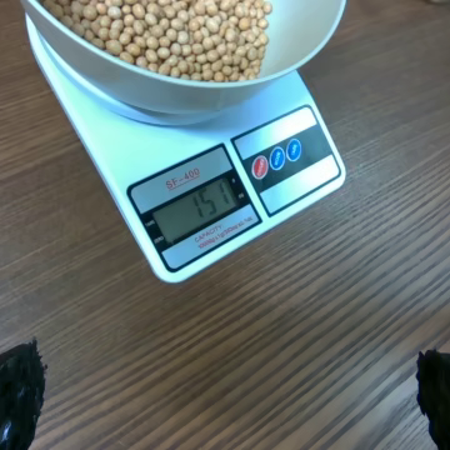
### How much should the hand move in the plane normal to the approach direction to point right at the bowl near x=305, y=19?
Right by 36 millimetres; up by 77 millimetres

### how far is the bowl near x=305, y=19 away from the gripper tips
Roughly 200 millimetres

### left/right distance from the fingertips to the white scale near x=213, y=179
Left by 17 millimetres

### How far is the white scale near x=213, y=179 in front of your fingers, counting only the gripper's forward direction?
Roughly 165 millimetres

